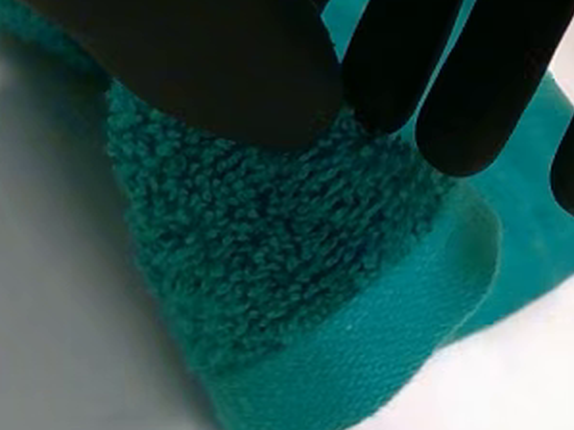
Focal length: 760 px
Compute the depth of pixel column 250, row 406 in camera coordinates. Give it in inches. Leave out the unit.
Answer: 5.6
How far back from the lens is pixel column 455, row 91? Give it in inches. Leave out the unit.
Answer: 5.0
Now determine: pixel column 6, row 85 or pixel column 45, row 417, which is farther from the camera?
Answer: pixel column 6, row 85
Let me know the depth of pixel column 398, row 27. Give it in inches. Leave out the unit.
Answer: 5.2
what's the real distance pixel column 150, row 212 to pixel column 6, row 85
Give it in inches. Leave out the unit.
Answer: 1.8
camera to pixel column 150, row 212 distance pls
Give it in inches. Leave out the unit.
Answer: 5.7
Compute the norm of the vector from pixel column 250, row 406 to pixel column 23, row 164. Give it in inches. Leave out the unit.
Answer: 2.6
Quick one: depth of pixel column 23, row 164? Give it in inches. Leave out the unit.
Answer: 6.1
